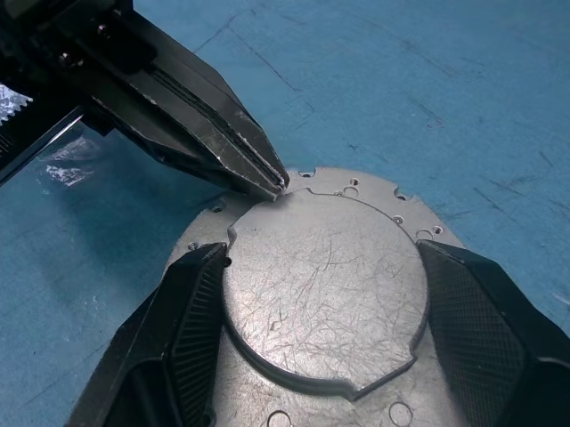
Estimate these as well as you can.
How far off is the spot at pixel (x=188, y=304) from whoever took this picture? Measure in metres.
0.071 metres
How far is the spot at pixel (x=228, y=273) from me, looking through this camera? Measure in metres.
0.095 metres
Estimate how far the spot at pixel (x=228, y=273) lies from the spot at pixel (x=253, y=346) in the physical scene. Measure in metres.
0.021 metres
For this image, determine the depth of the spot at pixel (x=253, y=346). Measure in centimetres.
8.3 centimetres
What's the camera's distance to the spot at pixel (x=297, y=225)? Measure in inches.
4.1 inches
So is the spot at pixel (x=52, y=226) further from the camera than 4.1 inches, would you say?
yes
